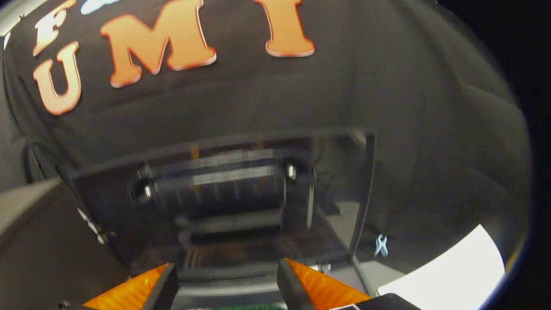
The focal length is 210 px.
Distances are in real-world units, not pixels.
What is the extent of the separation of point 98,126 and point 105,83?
0.200 m

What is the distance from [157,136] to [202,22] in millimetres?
490

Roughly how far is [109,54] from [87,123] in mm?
337

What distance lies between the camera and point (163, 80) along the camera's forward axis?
1.863ft

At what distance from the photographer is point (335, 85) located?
670mm

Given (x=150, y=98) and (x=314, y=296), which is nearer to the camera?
(x=314, y=296)

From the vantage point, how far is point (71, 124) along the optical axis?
21.41 inches

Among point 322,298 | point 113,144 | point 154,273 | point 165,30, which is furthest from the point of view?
point 113,144

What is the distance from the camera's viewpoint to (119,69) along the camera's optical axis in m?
0.504

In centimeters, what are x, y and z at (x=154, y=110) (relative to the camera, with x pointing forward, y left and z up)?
(60.7, 39.5, 18.5)

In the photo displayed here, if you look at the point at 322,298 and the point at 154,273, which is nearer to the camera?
the point at 322,298

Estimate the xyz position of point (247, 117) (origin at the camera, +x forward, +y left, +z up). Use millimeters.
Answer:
(672, 88, 143)

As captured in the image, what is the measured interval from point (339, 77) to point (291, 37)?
21.9 cm

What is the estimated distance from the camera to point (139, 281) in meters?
0.088

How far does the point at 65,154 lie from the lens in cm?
59.3

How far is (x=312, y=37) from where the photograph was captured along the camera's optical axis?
0.587 m

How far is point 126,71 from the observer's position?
517mm
